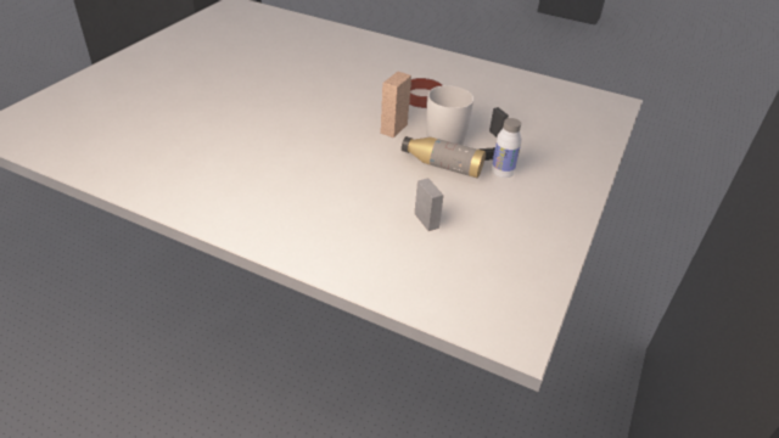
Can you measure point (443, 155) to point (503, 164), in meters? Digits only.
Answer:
0.112
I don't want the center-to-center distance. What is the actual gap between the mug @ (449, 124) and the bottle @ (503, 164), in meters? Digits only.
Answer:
0.075
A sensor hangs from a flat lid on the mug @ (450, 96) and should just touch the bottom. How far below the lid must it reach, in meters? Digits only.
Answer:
0.099
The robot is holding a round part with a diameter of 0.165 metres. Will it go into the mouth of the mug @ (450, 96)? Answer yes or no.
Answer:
No
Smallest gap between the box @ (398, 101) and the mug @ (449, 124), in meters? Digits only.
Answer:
0.049
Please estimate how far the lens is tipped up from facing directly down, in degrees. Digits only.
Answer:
50
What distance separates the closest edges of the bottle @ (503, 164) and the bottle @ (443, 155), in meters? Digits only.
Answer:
0.016
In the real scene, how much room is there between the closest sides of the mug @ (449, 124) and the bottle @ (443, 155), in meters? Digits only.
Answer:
0.017
